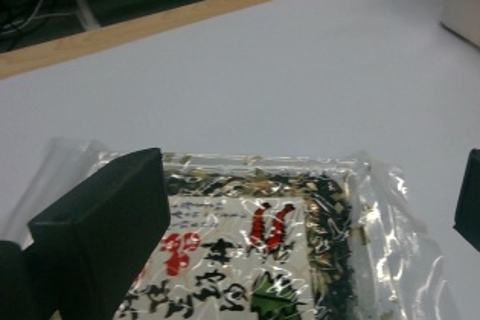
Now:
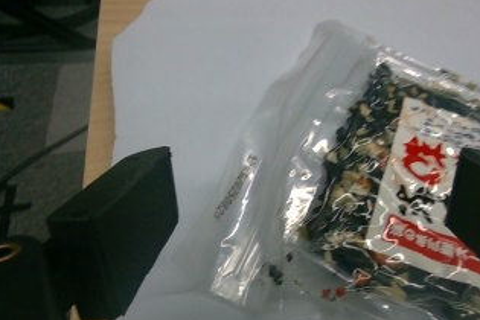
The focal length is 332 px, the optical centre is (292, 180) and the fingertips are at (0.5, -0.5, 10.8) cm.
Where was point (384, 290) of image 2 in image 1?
out of view
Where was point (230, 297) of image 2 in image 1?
out of view
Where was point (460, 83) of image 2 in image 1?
[175, 160]
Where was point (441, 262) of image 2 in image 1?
out of view
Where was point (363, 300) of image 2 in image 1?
out of view
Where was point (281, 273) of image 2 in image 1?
out of view
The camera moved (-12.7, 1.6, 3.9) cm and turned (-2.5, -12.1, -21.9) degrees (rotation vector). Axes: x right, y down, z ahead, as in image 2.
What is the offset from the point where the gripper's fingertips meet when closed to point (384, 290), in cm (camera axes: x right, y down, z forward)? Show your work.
Match in image 1: out of view, so can't triangulate
Depth by eye: about 13.1 cm
Right of the camera = (x - centre x) * depth / focal length = (384 - 292) * 13.1 / 332 = 3.6 cm
Down from the camera = (y - centre y) * depth / focal length = (290 - 180) * 13.1 / 332 = 4.3 cm
Offset = (right, down, depth) - fingertips = (3.6, 4.3, 13.1) - (0.5, -0.5, 10.8) = (3.1, 4.8, 2.3) cm
Between the fingers? no
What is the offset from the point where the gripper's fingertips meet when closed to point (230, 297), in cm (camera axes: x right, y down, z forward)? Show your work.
Match in image 1: out of view, so can't triangulate
Depth by eye: about 13.5 cm
Right of the camera = (x - centre x) * depth / focal length = (230 - 292) * 13.5 / 332 = -2.5 cm
Down from the camera = (y - centre y) * depth / focal length = (297 - 180) * 13.5 / 332 = 4.8 cm
Offset = (right, down, depth) - fingertips = (-2.5, 4.8, 13.5) - (0.5, -0.5, 10.8) = (-3.0, 5.3, 2.7) cm
Between the fingers? no
